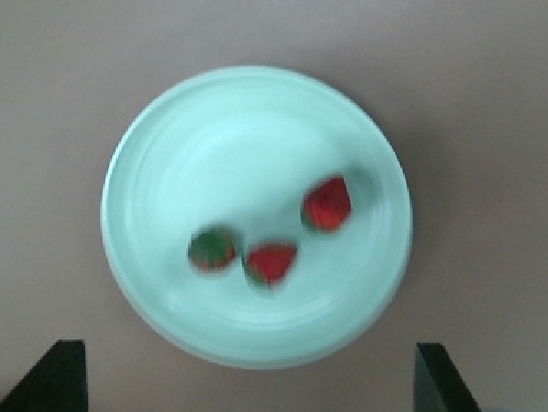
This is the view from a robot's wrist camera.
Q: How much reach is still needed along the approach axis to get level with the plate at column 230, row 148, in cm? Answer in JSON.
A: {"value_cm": 20.4}
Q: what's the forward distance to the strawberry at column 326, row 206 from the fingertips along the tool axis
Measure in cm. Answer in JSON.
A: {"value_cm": 18.5}
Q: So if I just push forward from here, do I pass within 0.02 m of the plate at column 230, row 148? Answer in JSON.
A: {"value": false}
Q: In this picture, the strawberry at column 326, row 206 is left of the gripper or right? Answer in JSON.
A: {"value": "right"}
